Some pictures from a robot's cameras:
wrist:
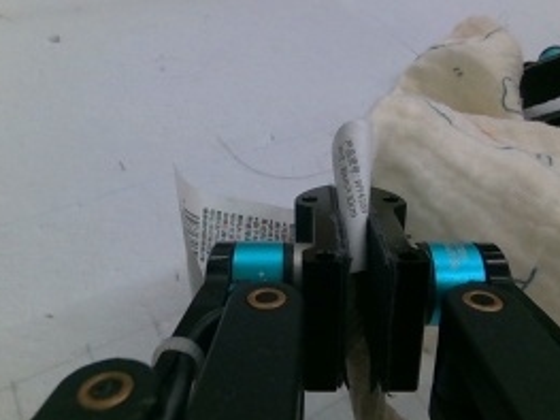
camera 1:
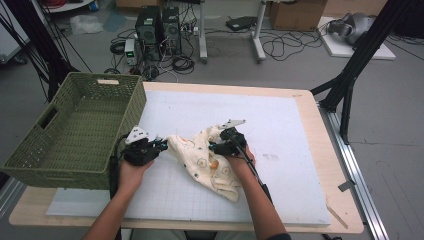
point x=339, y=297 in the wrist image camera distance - 7.8cm
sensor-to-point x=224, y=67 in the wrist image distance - 24.2cm
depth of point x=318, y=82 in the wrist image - 24.5cm
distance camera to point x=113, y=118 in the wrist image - 20.5cm
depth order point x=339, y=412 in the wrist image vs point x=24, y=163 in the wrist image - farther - point x=24, y=163 in the wrist image
